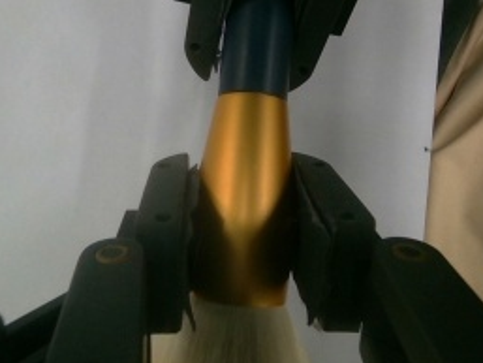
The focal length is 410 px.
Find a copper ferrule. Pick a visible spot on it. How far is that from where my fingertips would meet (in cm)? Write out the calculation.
Where the fingertips would meet: at (234, 188), depth: about 11.4 cm
Copper ferrule: at (241, 254), depth: about 8.0 cm
Forward = object depth - fingertip depth = 8.0 - 11.4 = -3.4 cm
Right of the fingertips: about -0.1 cm
Down from the fingertips: about 1.1 cm
Straight-line distance = sqrt(forward^2 + right^2 + down^2) = sqrt((-3.4)^2 + (-0.1)^2 + 1.1^2) = 3.6 cm
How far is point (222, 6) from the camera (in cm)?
8.5
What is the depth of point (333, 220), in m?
0.07
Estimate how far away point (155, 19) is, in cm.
15.6
